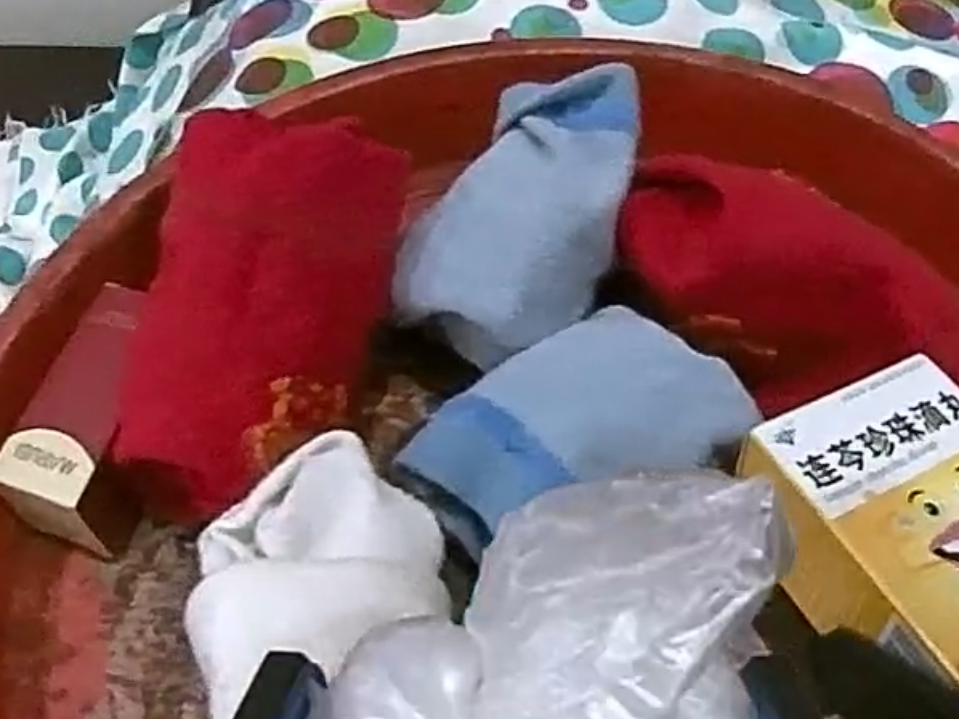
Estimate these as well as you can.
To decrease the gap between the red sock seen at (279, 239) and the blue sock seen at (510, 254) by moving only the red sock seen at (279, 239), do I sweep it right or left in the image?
Right

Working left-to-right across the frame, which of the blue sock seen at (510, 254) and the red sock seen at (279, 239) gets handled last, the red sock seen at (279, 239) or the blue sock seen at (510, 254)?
The blue sock

